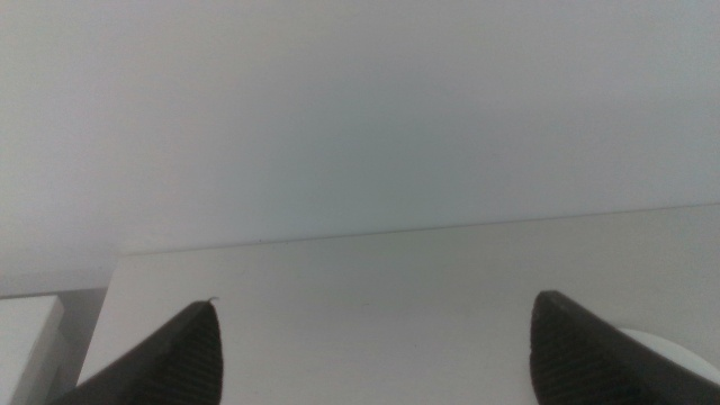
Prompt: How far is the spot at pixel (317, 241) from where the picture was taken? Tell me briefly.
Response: Maybe 0.657 m.

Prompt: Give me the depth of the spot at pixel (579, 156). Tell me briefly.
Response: Approximately 0.636 m.

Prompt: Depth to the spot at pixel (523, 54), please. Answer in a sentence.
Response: The camera is 0.541 m from the spot at pixel (523, 54).

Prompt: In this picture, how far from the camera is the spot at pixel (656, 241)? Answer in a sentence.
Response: It's about 0.665 m away.

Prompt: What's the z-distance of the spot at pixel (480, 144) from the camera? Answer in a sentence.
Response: I'd estimate 0.604 m.

